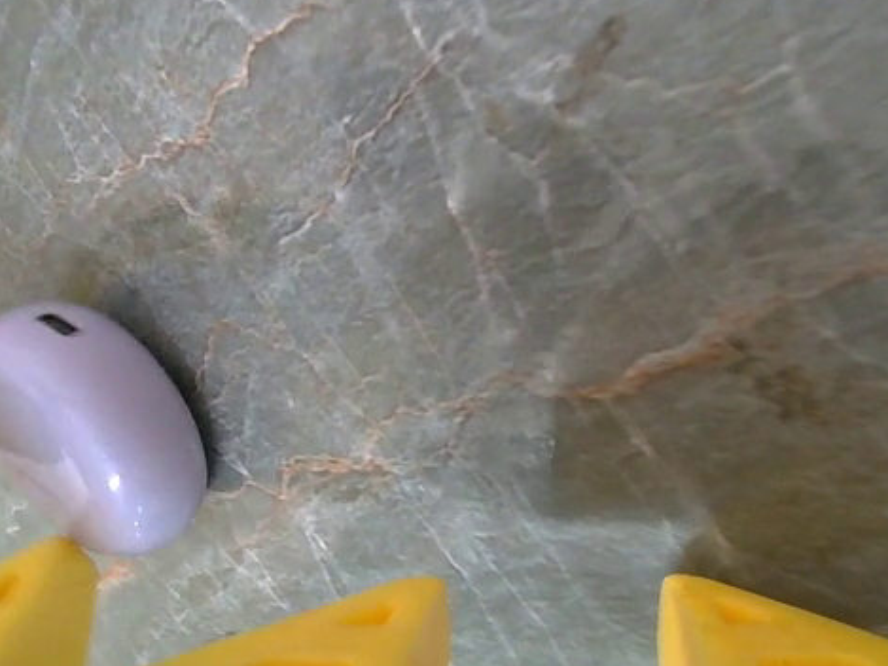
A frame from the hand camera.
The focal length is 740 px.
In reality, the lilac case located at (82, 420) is 4.8 cm wide.
